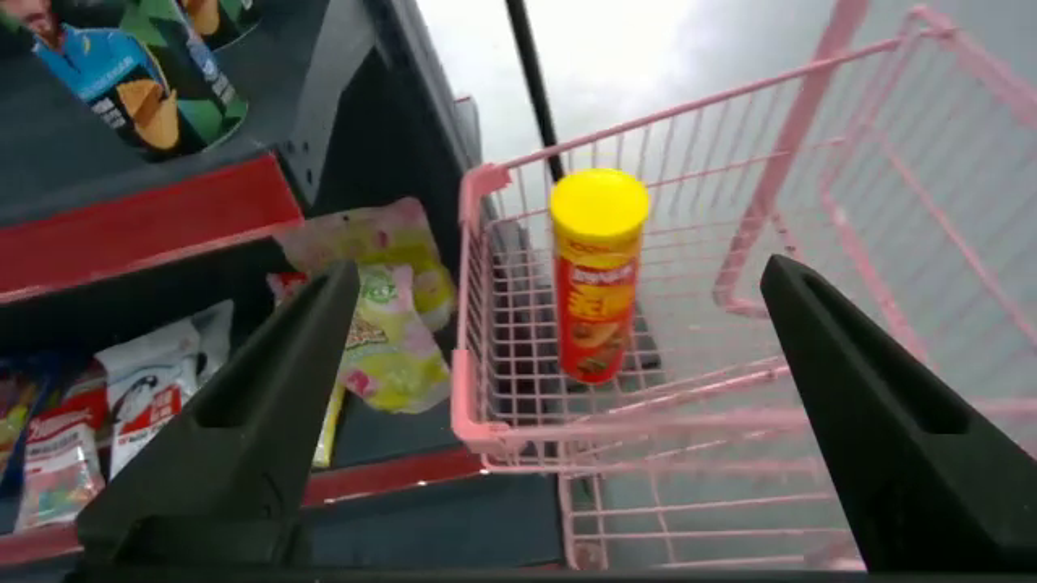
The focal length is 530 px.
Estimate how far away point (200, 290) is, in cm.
79.6
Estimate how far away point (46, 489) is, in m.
0.69
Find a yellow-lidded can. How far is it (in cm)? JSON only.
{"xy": [600, 196], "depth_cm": 36.6}
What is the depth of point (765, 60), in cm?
173.5
